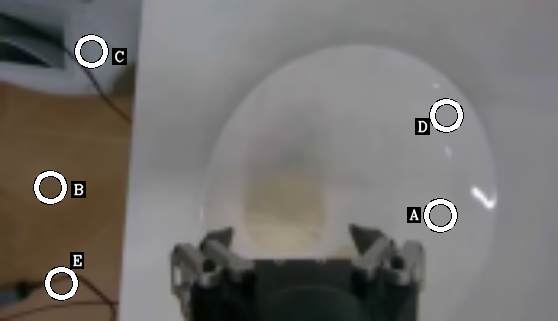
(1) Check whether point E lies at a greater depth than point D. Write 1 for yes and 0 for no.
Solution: 1
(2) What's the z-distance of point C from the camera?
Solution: 70.3 centimetres
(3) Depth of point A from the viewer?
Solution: 31.9 centimetres
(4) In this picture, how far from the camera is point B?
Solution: 90.4 centimetres
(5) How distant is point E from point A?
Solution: 114.5 centimetres
